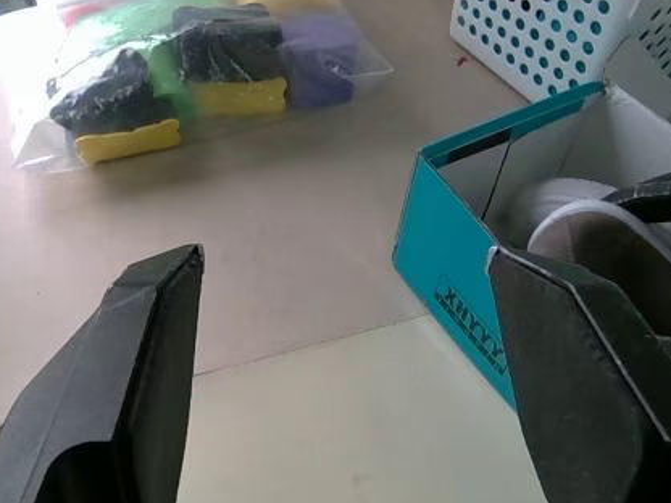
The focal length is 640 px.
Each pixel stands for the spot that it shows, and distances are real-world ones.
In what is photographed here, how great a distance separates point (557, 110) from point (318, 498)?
0.249m

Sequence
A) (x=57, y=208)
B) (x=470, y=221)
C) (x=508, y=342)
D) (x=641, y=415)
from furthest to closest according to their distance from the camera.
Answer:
1. (x=57, y=208)
2. (x=470, y=221)
3. (x=508, y=342)
4. (x=641, y=415)

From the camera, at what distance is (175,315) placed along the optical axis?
81mm

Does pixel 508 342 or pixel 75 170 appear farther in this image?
pixel 75 170

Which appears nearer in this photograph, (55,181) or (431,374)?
(431,374)

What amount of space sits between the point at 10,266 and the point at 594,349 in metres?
0.366

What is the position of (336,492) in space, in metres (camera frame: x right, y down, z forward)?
(0.000, 0.110, 0.294)

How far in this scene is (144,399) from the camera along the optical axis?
0.066 m

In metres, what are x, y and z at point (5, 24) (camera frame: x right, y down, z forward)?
(-0.284, -0.195, 0.523)

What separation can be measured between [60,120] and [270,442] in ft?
0.804

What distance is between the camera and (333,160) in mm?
444

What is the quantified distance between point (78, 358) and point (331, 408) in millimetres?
264

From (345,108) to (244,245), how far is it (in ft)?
0.508

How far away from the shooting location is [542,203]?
0.376m

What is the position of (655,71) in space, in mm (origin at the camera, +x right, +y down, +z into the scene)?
(200, -113, 407)

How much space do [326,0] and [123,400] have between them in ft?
1.520

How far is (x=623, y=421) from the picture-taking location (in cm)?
6.7

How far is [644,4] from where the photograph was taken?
380mm

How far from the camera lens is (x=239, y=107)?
449 mm

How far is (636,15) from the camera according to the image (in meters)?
0.386

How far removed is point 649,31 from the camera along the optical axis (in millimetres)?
408

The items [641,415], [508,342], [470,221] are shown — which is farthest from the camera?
[470,221]

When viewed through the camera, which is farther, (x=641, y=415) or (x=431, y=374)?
(x=431, y=374)
